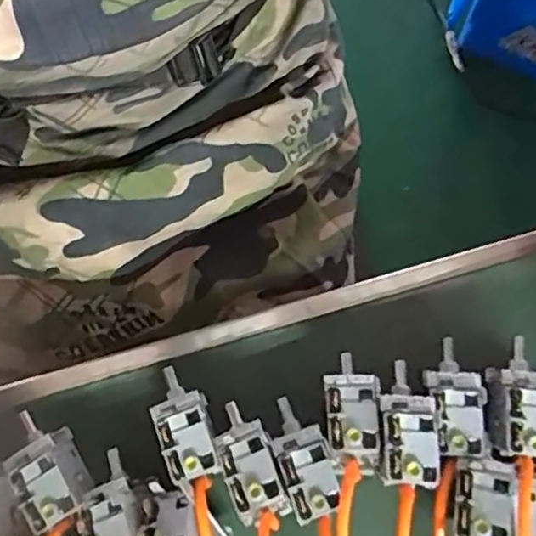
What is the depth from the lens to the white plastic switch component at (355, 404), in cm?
30.5
